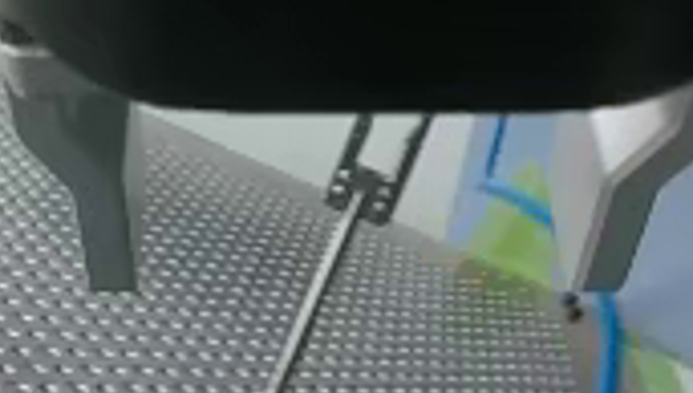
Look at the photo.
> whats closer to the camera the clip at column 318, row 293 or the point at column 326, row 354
the clip at column 318, row 293
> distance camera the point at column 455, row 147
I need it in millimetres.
1333mm
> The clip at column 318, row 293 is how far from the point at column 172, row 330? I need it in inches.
3.6in
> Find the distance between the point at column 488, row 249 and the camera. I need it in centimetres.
97.1cm
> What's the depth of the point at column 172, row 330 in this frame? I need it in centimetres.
60.4cm
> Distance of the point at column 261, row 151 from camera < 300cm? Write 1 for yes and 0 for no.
1
